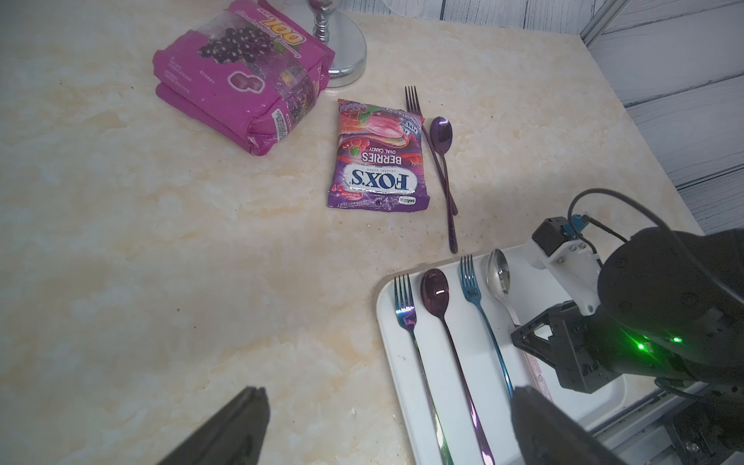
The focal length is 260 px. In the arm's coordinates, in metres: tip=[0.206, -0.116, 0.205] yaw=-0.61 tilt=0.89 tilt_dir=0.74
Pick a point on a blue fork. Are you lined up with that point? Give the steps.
Blue fork: pixel (469, 283)
Where the gripper would land if it went straight down: (329, 367)
Error right in the picture ≈ 0.168 m
Error up in the picture ≈ 0.089 m
Picture right, in the arm's axes = (cos(yaw), sin(yaw)) = (cos(-0.61), sin(-0.61)) = (0.820, -0.573)
Picture up, in the arm's axes = (-sin(yaw), cos(yaw)) = (0.573, 0.820)
Move = error right * picture right + error up * picture up = 0.168 * (0.820, -0.573) + 0.089 * (0.573, 0.820) = (0.189, -0.023) m
New position = tip + move = (0.206, -0.116) + (0.189, -0.023) = (0.395, -0.139) m
Distance to move = sqrt(0.189^2 + (-0.023)^2) = 0.190 m
Lined up (within 0.02 m)? 0.190 >= 0.02, so no
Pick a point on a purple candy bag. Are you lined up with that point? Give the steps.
Purple candy bag: pixel (378, 176)
Where the gripper would land if it went straight down: (329, 367)
Error right in the picture ≈ 0.044 m
Error up in the picture ≈ 0.204 m
Picture right, in the arm's axes = (cos(yaw), sin(yaw)) = (cos(-0.61), sin(-0.61)) = (0.820, -0.573)
Picture up, in the arm's axes = (-sin(yaw), cos(yaw)) = (0.573, 0.820)
Move = error right * picture right + error up * picture up = 0.044 * (0.820, -0.573) + 0.204 * (0.573, 0.820) = (0.153, 0.142) m
New position = tip + move = (0.206, -0.116) + (0.153, 0.142) = (0.359, 0.026) m
Distance to move = sqrt(0.153^2 + 0.142^2) = 0.209 m
Lined up (within 0.02 m)? 0.209 >= 0.02, so no
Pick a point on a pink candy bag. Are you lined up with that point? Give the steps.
Pink candy bag: pixel (241, 73)
Where the gripper would land if it went straight down: (329, 367)
Error right in the picture ≈ -0.119 m
Error up in the picture ≈ 0.273 m
Picture right, in the arm's axes = (cos(yaw), sin(yaw)) = (cos(-0.61), sin(-0.61)) = (0.820, -0.573)
Picture up, in the arm's axes = (-sin(yaw), cos(yaw)) = (0.573, 0.820)
Move = error right * picture right + error up * picture up = -0.119 * (0.820, -0.573) + 0.273 * (0.573, 0.820) = (0.059, 0.292) m
New position = tip + move = (0.206, -0.116) + (0.059, 0.292) = (0.265, 0.176) m
Distance to move = sqrt(0.059^2 + 0.292^2) = 0.298 m
Lined up (within 0.02 m)? 0.298 >= 0.02, so no
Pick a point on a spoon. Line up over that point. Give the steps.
Spoon: pixel (435, 288)
Where the gripper would land if it went straight down: (329, 367)
Error right in the picture ≈ 0.114 m
Error up in the picture ≈ 0.078 m
Picture right, in the arm's axes = (cos(yaw), sin(yaw)) = (cos(-0.61), sin(-0.61)) = (0.820, -0.573)
Picture up, in the arm's axes = (-sin(yaw), cos(yaw)) = (0.573, 0.820)
Move = error right * picture right + error up * picture up = 0.114 * (0.820, -0.573) + 0.078 * (0.573, 0.820) = (0.138, -0.001) m
New position = tip + move = (0.206, -0.116) + (0.138, -0.001) = (0.344, -0.117) m
Distance to move = sqrt(0.138^2 + (-0.001)^2) = 0.138 m
Lined up before moving (within 0.02 m)? 0.138 >= 0.02, so no
